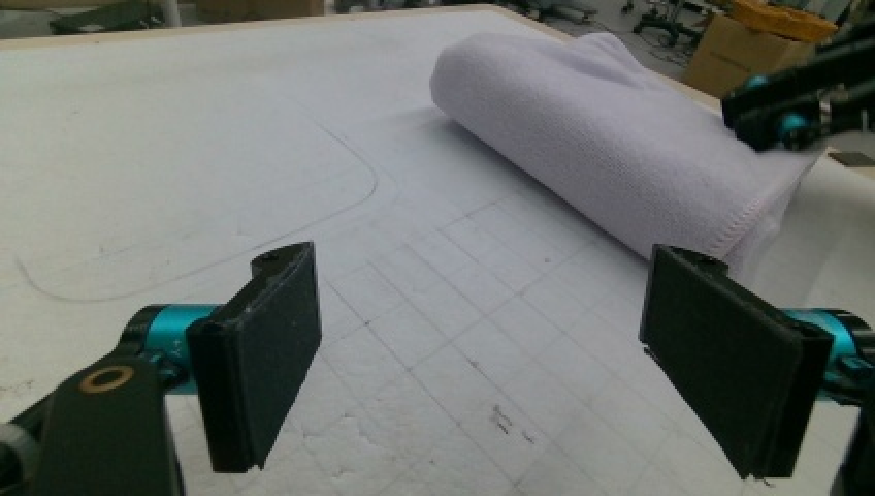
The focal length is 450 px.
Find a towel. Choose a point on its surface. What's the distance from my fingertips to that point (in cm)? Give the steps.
Where the fingertips would meet: at (476, 277), depth ≈ 11.4 cm
Towel: at (607, 125), depth ≈ 21.5 cm
Forward = object depth − fingertip depth = 21.5 − 11.4 = 10.1 cm
Right of the fingertips ≈ 7.2 cm
Down from the fingertips ≈ -6.6 cm
Straight-line distance = √(forward² + right² + down²) = √(10.1² + 7.2² + (-6.6)²) = 14.1 cm
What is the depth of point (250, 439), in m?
0.066
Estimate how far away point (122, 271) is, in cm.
16.0
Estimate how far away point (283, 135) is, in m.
0.246
